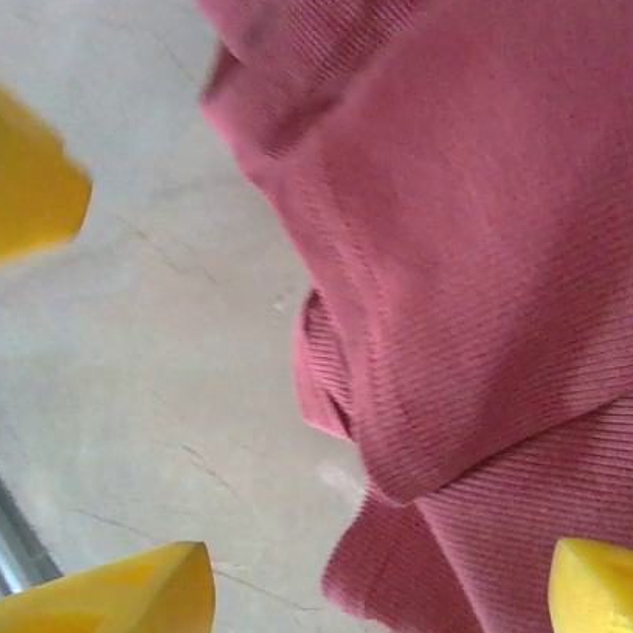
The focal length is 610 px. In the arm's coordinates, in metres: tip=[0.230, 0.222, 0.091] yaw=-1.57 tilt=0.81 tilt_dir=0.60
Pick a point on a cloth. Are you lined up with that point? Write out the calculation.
Cloth: pixel (543, 357)
Spot straight below the gripper: (486, 538)
Gap right in the image ≈ 0.019 m
Gap up in the image ≈ 0.035 m
Image right, in the arm's axes = (cos(yaw), sin(yaw)) = (cos(-1.57), sin(-1.57)) = (0.001, -1.000)
Image up, in the arm's axes = (-sin(yaw), cos(yaw)) = (1.000, 0.001)
Move = gap right × image right + gap up × image up = 0.019 × (0.001, -1.000) + 0.035 × (1.000, 0.001) = (0.035, -0.019) m
New position = tip + move = (0.230, 0.222) + (0.035, -0.019) = (0.265, 0.203) m
Length of the move = √(0.035² + (-0.019)²) = 0.040 m
Lined up (within 0.02 m)? 0.040 ≥ 0.02, so no
